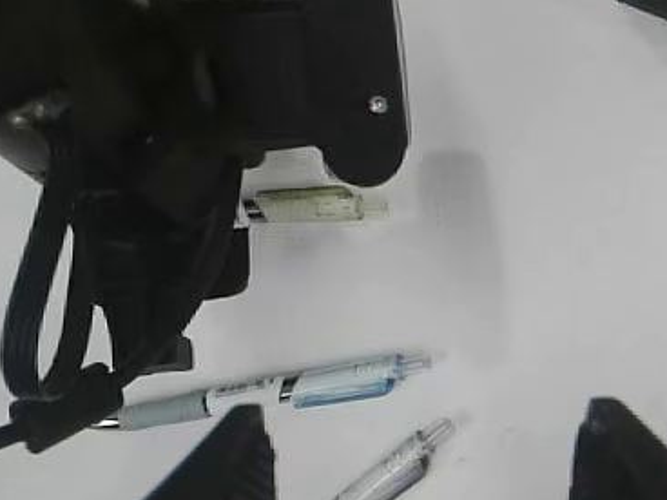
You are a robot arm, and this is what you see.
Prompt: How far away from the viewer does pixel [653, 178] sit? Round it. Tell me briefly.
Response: Looks like 36 centimeters.

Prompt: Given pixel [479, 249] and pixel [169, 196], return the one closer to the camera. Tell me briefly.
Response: pixel [169, 196]

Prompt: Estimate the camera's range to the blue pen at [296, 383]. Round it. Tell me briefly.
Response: 38 centimeters from the camera.

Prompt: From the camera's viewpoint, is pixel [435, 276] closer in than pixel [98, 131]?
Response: no

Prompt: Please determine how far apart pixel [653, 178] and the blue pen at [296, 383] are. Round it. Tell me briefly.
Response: Roughly 17 centimeters in a straight line.

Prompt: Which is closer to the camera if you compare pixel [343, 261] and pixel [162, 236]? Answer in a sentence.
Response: That's pixel [162, 236].

